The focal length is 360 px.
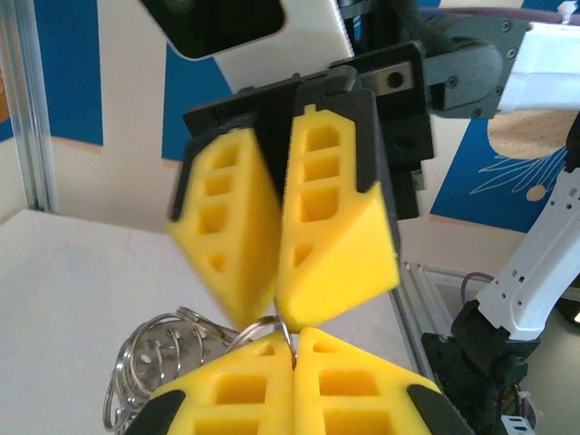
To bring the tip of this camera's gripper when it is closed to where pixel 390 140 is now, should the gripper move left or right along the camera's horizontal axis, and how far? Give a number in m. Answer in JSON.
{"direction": "right", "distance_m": 0.037}

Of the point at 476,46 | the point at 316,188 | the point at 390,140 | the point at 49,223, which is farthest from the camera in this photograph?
the point at 49,223

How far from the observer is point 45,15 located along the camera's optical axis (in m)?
0.568

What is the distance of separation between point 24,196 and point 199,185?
0.751 m

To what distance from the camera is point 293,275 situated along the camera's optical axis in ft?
0.270

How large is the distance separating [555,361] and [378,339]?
321 millimetres

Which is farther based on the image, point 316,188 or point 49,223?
point 49,223

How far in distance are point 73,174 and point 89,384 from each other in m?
0.449

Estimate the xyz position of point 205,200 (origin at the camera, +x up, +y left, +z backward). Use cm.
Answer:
(0.5, 2.5, -10.6)

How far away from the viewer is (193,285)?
583 millimetres

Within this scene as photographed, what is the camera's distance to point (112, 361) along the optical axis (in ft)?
1.443

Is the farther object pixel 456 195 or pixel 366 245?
pixel 456 195

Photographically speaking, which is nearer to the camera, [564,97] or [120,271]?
[564,97]

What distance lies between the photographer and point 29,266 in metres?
0.542

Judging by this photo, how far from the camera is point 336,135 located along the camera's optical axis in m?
0.102

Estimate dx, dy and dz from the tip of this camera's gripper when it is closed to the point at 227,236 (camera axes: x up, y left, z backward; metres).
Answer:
(0.029, 0.018, -0.002)

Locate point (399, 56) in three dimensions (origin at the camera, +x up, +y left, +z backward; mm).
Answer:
(57, -39, -127)

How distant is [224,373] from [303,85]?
9.3 cm

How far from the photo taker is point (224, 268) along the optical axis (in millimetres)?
92

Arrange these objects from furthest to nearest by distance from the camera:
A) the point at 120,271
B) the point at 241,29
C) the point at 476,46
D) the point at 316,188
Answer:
the point at 120,271 → the point at 476,46 → the point at 241,29 → the point at 316,188

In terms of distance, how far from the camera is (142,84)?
61.6cm

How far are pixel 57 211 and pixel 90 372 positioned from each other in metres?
0.443

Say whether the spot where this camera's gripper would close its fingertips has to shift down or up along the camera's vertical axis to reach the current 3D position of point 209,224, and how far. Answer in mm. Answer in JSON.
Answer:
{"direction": "up", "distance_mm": 33}

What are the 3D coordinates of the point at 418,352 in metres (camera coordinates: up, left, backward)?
(-0.211, -0.199, -0.553)

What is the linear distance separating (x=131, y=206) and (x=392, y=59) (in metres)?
0.705

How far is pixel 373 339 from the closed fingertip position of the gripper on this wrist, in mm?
511

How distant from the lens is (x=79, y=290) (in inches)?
20.65
